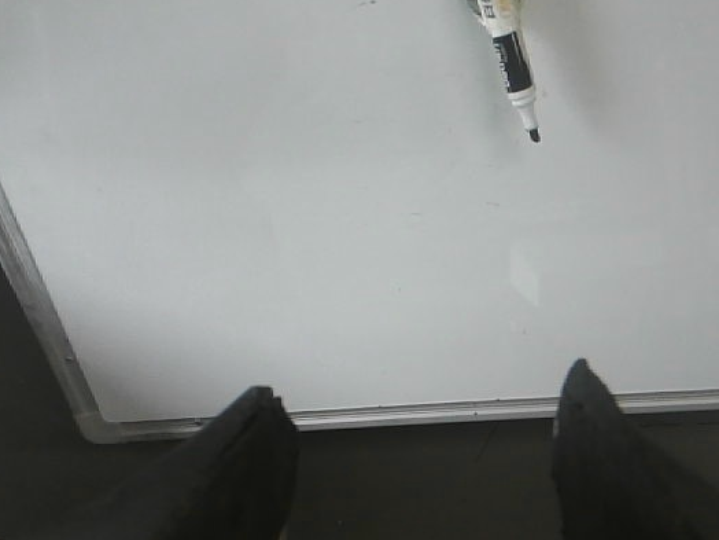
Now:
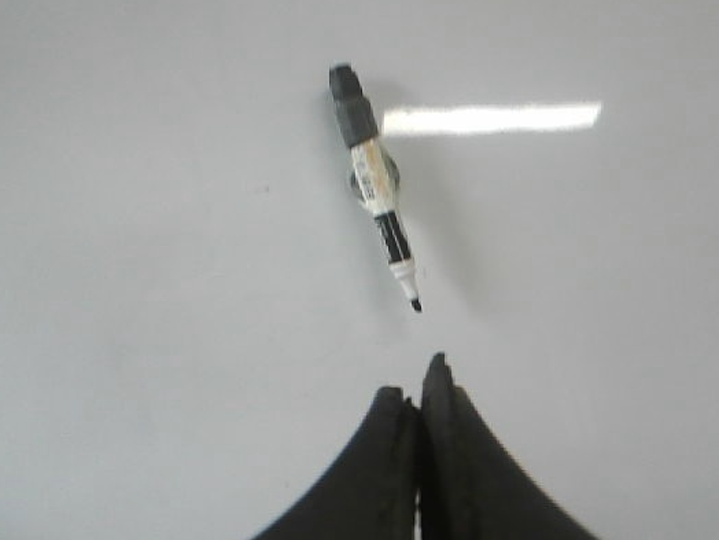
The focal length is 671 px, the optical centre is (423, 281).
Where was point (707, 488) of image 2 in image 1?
out of view
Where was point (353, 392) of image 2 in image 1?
[465, 214]
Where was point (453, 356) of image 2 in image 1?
[569, 180]
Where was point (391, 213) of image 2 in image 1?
[513, 35]
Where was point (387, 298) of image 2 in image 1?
[503, 122]
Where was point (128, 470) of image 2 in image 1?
[262, 277]
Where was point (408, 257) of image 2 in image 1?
[528, 85]
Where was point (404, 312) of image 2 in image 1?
[520, 137]
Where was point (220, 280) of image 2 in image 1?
[330, 104]
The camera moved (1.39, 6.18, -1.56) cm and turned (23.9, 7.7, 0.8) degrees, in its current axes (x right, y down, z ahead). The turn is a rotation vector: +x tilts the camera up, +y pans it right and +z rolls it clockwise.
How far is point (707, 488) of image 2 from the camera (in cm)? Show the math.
Match in image 1: out of view, so can't triangulate
Estimated depth ≈ 44.3 cm
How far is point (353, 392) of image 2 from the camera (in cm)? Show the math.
Match in image 1: (465, 214)
Lens distortion: small
Corrected for the turn = (465, 214) rotated by (-23.9, -7.7, -0.8) degrees = (374, 502)
Shift in y = 502 - 392 = 110 px
Pixels from centre = 502 - 281 = 221 px
Depth = (focal length · move down - pixels from centre · move ahead) / shift = (671 · 6.18 - 221 · (-1.56)) / 110 = (4146.78 - (-344.76)) / 110 = 4491.54 / 110 = 40.8 cm
